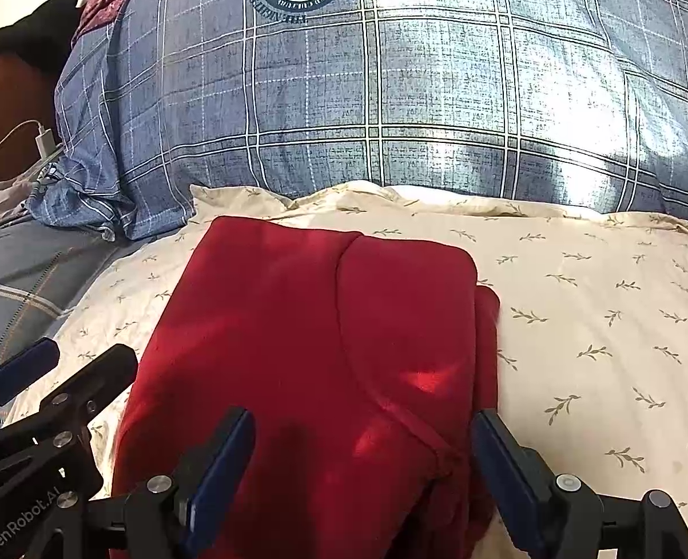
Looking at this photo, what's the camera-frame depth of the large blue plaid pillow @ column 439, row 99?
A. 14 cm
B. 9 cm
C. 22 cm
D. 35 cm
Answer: D
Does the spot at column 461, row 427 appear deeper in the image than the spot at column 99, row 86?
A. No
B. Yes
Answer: A
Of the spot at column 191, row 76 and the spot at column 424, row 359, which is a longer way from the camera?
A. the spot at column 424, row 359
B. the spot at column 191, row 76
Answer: B
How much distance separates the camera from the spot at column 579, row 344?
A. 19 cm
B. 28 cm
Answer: A
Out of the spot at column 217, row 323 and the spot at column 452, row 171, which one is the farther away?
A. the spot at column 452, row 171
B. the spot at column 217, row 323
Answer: A
